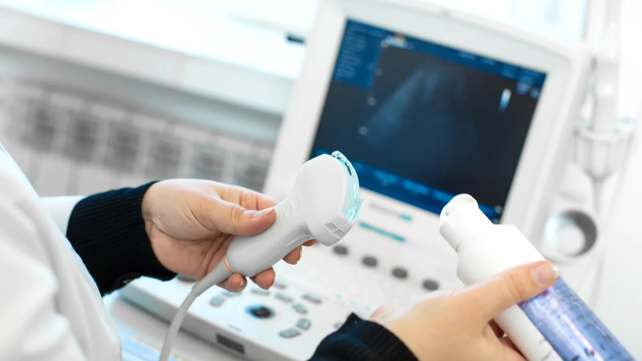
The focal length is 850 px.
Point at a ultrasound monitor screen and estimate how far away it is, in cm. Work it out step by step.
Position in the image: (426, 119)
Opposite edges: (330, 88), (521, 148)
Apparent size = √((521 - 330)² + (148 - 88)²) = 200 px
True size ≈ 29.0 cm
Depth = focal length · true size / apparent size = 850 · 29.0 / 200 = 123.2 cm
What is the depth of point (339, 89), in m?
1.278
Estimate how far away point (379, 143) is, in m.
1.260
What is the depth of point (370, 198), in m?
1.282
